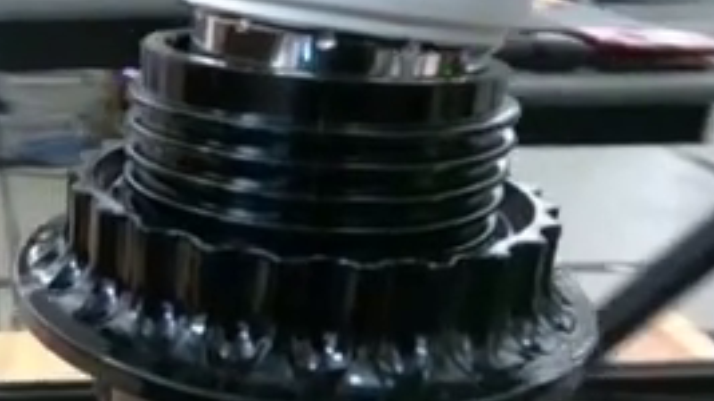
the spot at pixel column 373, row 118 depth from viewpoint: 7 cm.
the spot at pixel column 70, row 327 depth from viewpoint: 7 cm.
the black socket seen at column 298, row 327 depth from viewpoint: 7 cm.
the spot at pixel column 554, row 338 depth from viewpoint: 8 cm.
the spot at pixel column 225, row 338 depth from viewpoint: 7 cm.
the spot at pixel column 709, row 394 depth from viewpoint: 59 cm.
